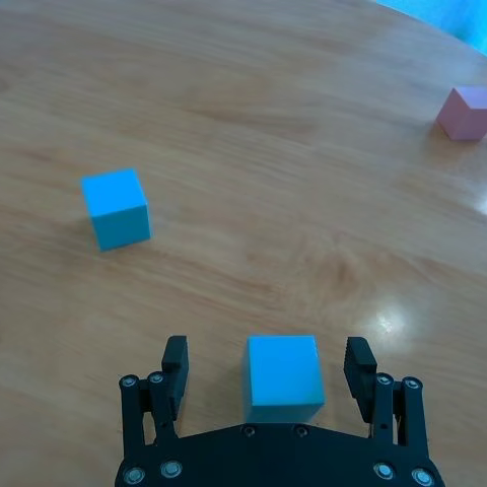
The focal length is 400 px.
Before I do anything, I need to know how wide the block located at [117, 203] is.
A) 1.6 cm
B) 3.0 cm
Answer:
B
